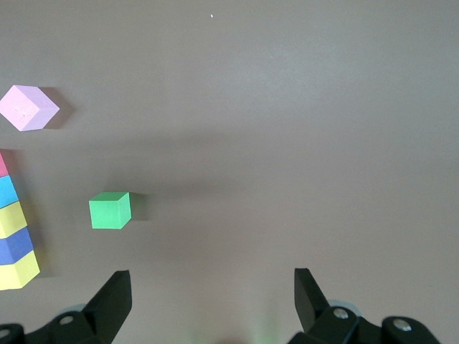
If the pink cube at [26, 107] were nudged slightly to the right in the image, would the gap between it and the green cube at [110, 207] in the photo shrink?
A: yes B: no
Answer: A
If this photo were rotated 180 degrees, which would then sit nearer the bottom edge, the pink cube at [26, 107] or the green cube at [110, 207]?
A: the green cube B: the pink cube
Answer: B
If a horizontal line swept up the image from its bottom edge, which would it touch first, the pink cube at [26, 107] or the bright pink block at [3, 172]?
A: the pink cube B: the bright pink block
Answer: B
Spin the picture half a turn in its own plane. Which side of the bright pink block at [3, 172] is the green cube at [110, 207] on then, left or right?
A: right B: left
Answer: B
